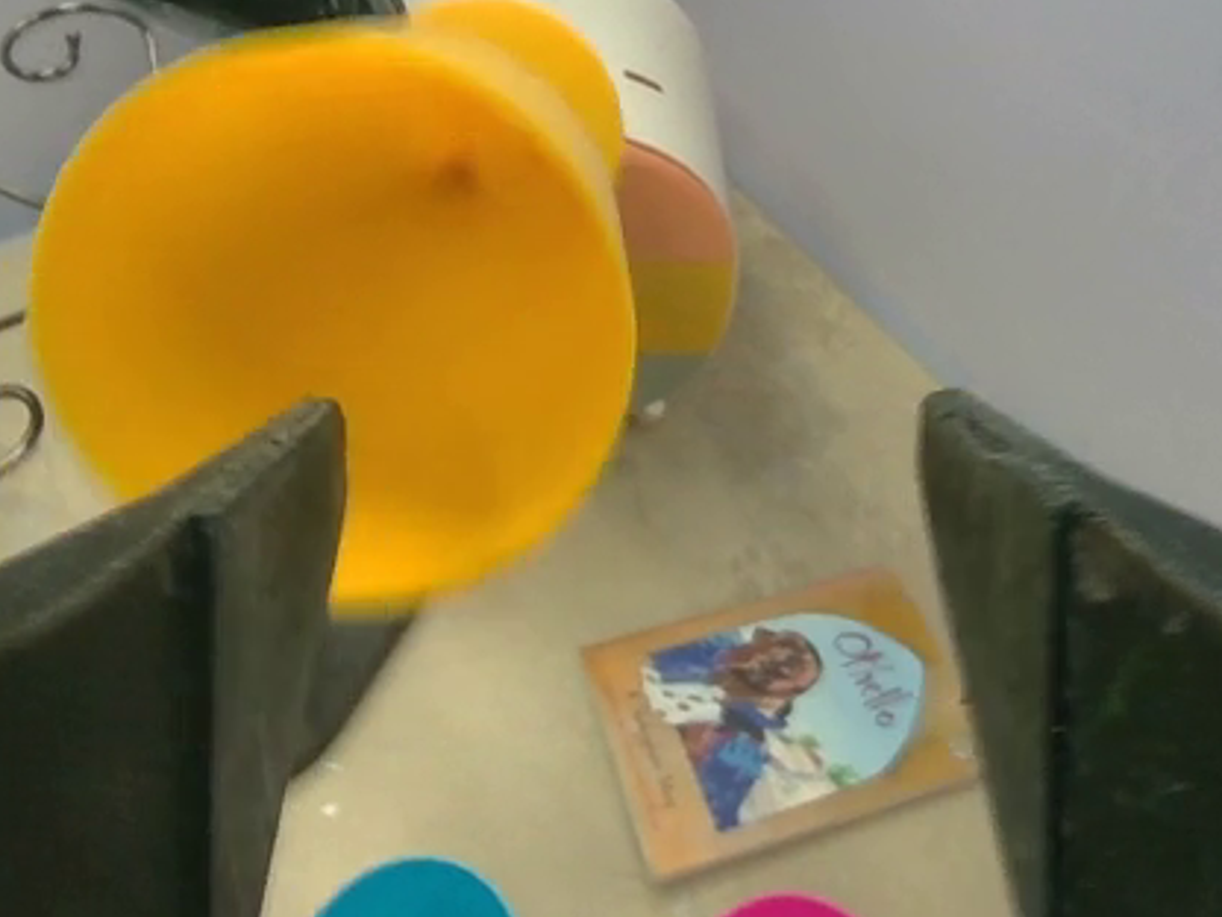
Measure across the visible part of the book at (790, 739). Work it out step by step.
Real size ≈ 12.8 cm
Edge pixels: (749, 606), (819, 830)
Apparent size = sqrt((819 - 749)^2 + (830 - 606)^2) = 235 px
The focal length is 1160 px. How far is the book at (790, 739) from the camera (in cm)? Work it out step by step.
Depth = focal length * real size / apparent size = 1160 * 12.8 / 235 = 63.2 cm
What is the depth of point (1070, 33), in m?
0.631
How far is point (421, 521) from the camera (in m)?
0.183
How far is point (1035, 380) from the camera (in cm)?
74.9
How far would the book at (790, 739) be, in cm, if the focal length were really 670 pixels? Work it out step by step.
Depth = focal length * real size / apparent size = 670 * 12.8 / 235 = 36.5 cm
